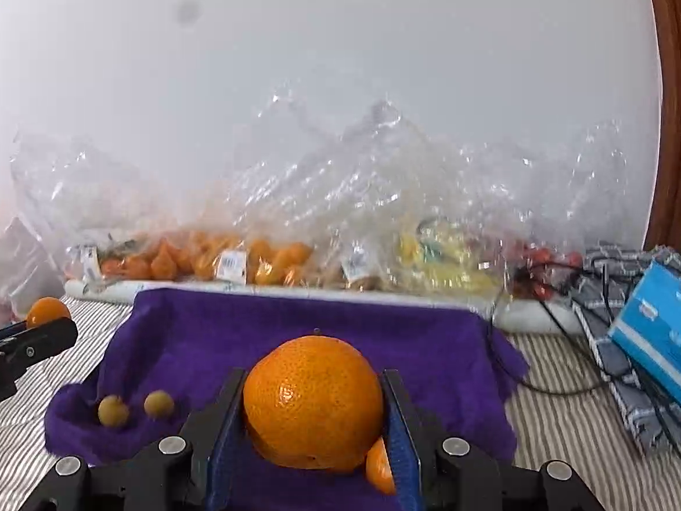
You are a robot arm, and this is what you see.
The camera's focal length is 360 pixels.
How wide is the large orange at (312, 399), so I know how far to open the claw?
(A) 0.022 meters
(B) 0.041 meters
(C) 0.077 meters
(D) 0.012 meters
B
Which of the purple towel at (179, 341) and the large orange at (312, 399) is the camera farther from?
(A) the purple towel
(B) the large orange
A
